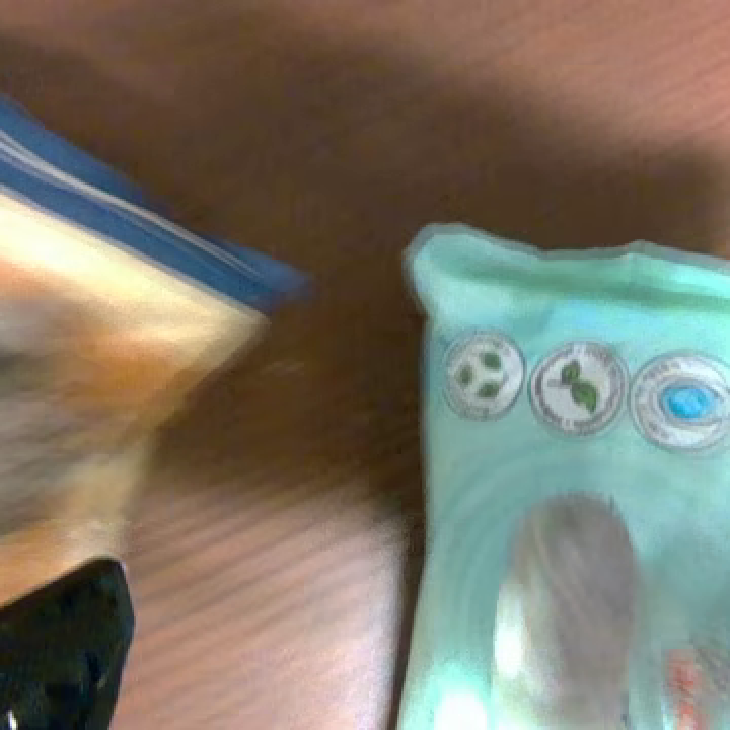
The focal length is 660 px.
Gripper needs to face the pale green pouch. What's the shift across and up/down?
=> Right: 2.5 cm / up: 2.4 cm.
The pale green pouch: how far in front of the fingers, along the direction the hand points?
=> 2.5 cm.
